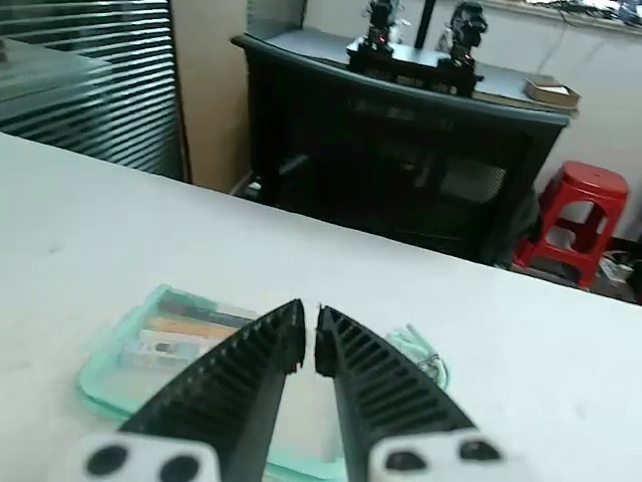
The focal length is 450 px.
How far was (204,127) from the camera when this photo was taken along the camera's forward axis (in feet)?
3.890

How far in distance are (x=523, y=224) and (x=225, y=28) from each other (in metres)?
0.922

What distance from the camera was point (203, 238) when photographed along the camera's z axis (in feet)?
1.743

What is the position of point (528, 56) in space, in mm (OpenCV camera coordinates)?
(749, -697, 1718)

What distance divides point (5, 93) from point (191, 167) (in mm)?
455

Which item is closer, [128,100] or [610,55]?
[128,100]

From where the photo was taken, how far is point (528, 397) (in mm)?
405

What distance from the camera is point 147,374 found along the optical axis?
0.365 meters

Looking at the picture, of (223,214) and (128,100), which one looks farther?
(128,100)

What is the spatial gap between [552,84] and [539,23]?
40.9cm

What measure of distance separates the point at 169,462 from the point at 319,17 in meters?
1.941

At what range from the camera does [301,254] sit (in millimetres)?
533

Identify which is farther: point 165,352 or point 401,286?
point 401,286

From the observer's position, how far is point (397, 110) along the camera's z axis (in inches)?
22.51

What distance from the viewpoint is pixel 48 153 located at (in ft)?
2.107

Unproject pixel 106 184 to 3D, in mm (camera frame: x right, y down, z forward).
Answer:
(-294, -75, 596)

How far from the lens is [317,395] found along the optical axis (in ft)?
1.220
